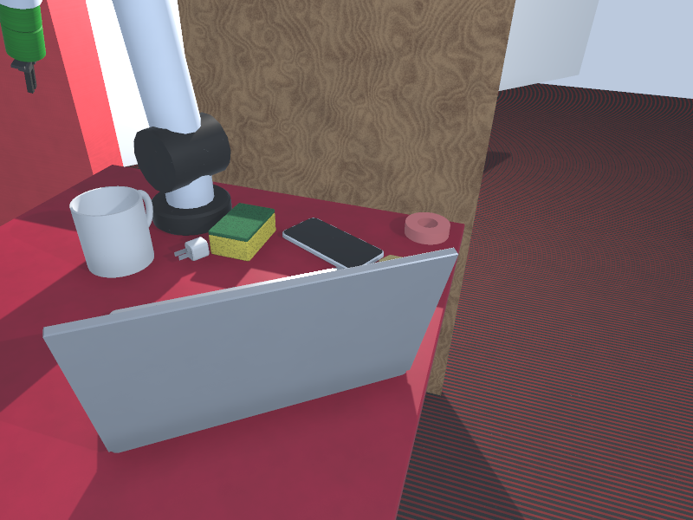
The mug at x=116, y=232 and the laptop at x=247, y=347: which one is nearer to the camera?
The laptop
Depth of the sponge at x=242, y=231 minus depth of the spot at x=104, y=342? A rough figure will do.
38 centimetres
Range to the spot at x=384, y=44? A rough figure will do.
104 centimetres
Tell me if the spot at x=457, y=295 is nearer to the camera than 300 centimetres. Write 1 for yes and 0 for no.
1
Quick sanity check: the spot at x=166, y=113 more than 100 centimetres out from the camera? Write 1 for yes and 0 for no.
0
